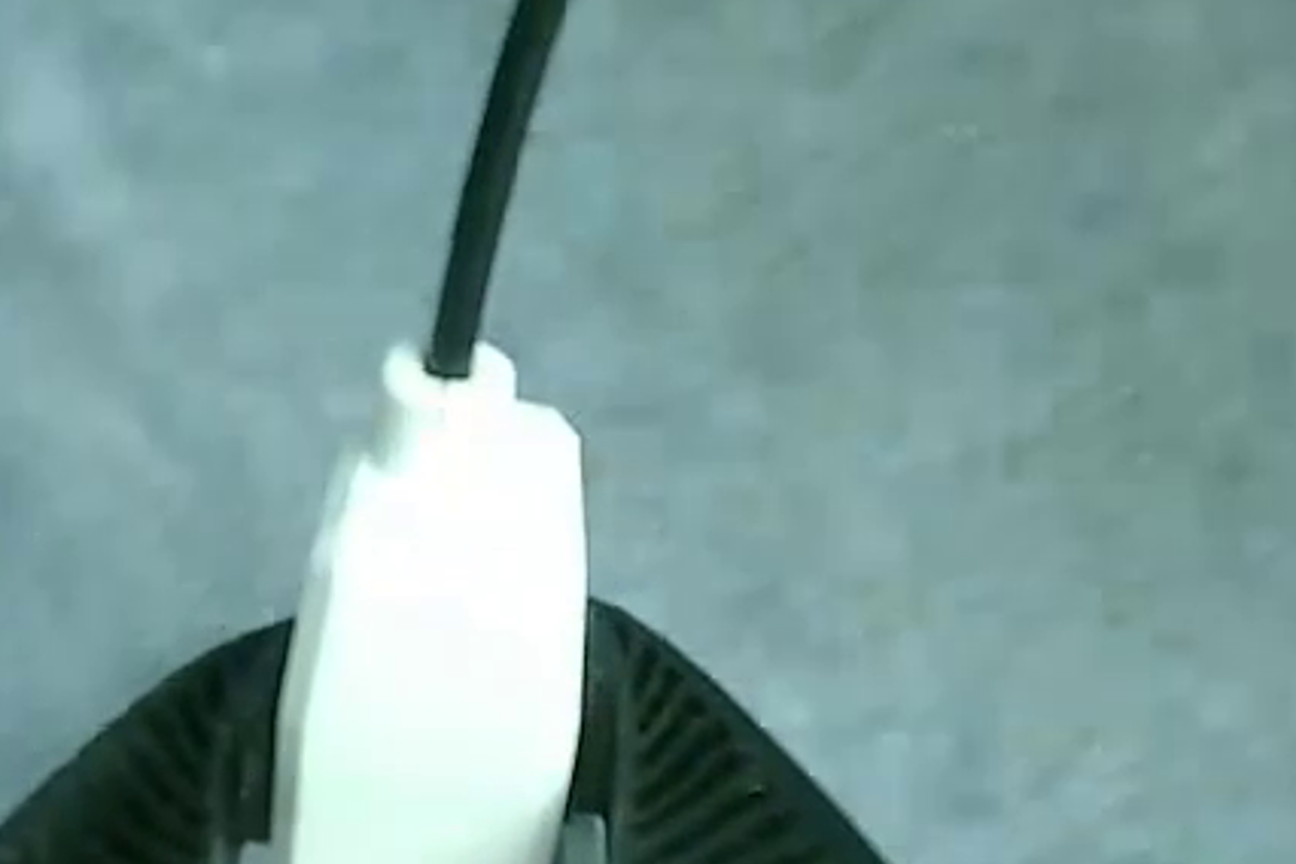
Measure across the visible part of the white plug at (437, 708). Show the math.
Real span ≈ 2.4 cm
Opposite edges: (284, 689), (580, 726)
Span in the image = √((580 - 284)² + (726 - 689)²) = 298 px
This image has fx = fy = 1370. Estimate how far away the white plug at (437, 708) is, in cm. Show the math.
Distance from the camera = focal length × real span / span in the image = 1370 × 2.4 / 298 = 11.0 cm
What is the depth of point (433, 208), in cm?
17.5
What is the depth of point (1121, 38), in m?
0.19
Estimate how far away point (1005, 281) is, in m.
0.19
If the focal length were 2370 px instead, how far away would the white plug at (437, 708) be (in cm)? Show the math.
Distance from the camera = focal length × real span / span in the image = 2370 × 2.4 / 298 = 19.1 cm
